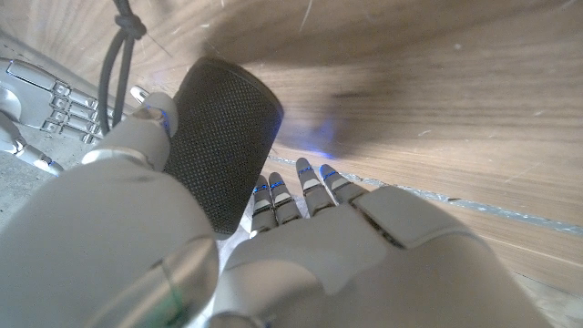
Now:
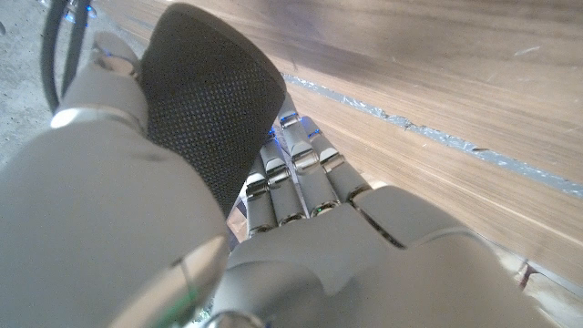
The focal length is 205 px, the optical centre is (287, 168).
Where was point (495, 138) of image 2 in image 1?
[457, 189]
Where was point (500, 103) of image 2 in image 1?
[437, 165]
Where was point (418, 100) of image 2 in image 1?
[377, 167]
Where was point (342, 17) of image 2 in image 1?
[290, 122]
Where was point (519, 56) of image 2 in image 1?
[422, 136]
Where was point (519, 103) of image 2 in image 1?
[451, 164]
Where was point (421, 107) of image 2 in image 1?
[383, 172]
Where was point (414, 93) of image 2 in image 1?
[370, 162]
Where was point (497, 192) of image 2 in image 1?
[502, 234]
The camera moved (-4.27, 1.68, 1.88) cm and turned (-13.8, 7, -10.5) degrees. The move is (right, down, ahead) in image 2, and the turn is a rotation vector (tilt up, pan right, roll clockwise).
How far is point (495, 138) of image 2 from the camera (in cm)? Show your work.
In image 1: (457, 189)
Lens distortion: small
With the camera's turn undone = (457, 189) rotated by (13.8, -7, 10.5) degrees = (415, 166)
Parallax in x = 415 - 495 = -80 px
Pixels from centre = 415 - 287 = 128 px
Depth = (focal length * move right - pixels from centre * move ahead) / parallax = (205 * (-4.27) - 128 * 1.88) / (-80) = (-875.35 - 240.64) / (-80) = -1115.99 / (-80) = 13.9 cm
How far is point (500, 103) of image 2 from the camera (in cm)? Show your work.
In image 1: (437, 165)
Lens distortion: small
With the camera's turn undone = (437, 165) rotated by (13.8, -7, 10.5) degrees = (406, 141)
Parallax in x = 406 - 500 = -94 px
Pixels from centre = 406 - 287 = 119 px
Depth = (focal length * move right - pixels from centre * move ahead) / parallax = (205 * (-4.27) - 119 * 1.88) / (-94) = (-875.35 - 223.72) / (-94) = -1099.07 / (-94) = 11.7 cm
